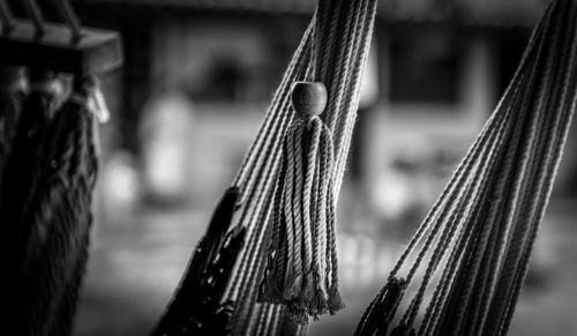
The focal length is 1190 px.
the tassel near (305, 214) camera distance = 79.0 centimeters
